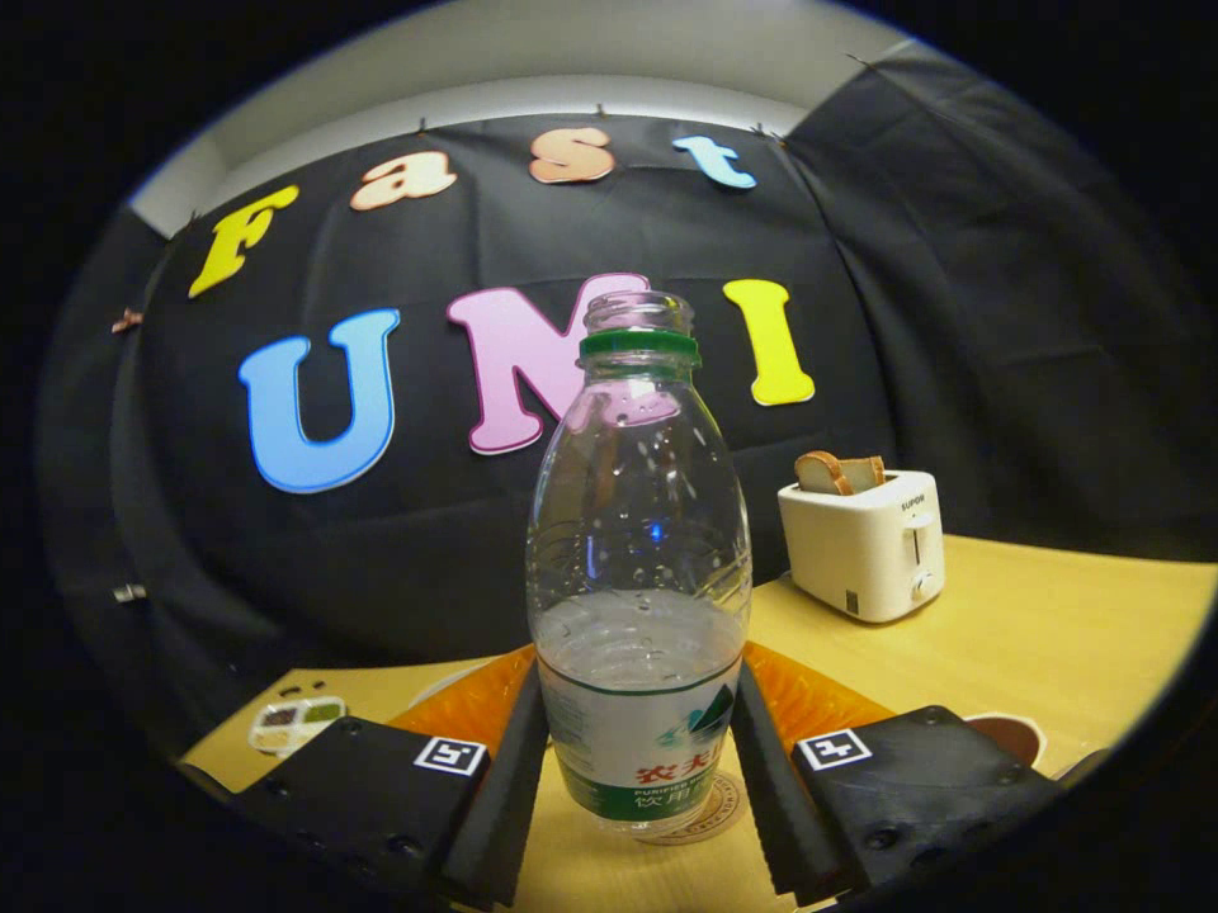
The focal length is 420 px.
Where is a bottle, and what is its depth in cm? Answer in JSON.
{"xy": [638, 558], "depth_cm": 9.3}
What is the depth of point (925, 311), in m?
0.705
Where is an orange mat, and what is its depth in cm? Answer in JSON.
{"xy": [803, 698], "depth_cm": 9.3}
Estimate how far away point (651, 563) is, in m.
0.093
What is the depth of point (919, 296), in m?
0.706
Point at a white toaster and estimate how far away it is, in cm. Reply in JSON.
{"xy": [867, 545], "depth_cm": 36.3}
